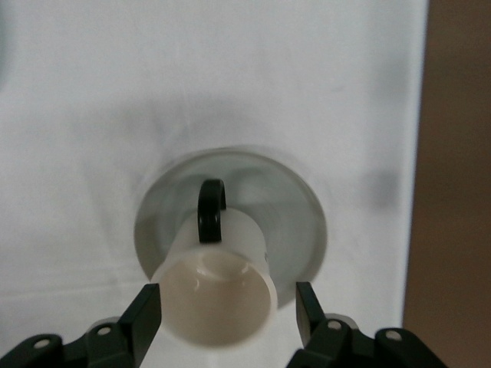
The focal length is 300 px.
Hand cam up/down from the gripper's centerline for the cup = down
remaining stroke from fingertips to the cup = 10 cm
